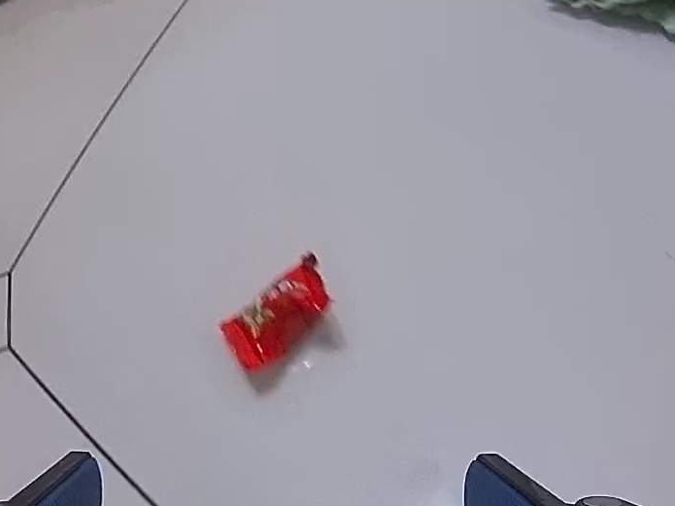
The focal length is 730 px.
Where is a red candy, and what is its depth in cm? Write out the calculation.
Position in the image: (291, 305)
Edges: (234, 354), (323, 282)
Size in pixels = √((323 - 234)² + (354 - 282)²) = 114 px
Physical size ≈ 3.9 cm
Distance from the camera = focal length × physical size / size in pixels = 730 × 3.9 / 114 = 25.0 cm
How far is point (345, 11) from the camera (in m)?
0.394
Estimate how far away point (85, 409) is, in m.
0.258
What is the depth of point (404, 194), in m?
0.289
